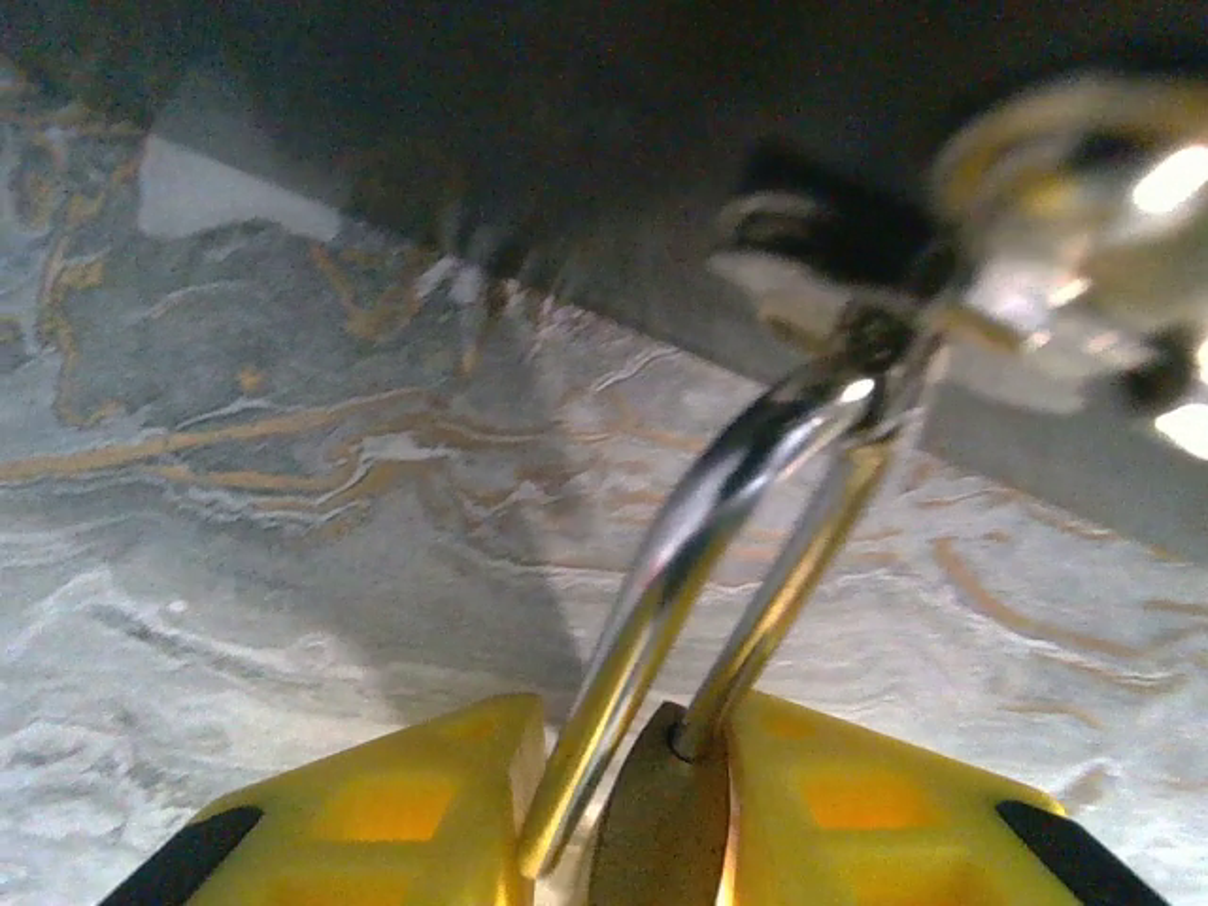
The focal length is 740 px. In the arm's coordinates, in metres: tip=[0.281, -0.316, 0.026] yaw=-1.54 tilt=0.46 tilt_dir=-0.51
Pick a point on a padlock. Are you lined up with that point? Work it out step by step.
Padlock: at (661, 831)
Spot straight below the gripper: (623, 732)
Gap right in the image ≈ 0.002 m
Gap up in the image ≈ -0.007 m
Image right, in the arm's axes = (cos(yaw), sin(yaw)) = (cos(-1.54), sin(-1.54)) = (0.031, -1.000)
Image up, in the arm's axes = (-sin(yaw), cos(yaw)) = (1.000, 0.031)
Move = gap right × image right + gap up × image up = 0.002 × (0.031, -1.000) + (-0.007) × (1.000, 0.031) = (-0.007, -0.002) m
Target = tip + move = (0.281, -0.316) + (-0.007, -0.002) = (0.274, -0.318) m
Length of the move = √((-0.007)² + (-0.002)²) = 0.007 m
Lined up (within 0.02 m)? 0.007 < 0.02, so yes
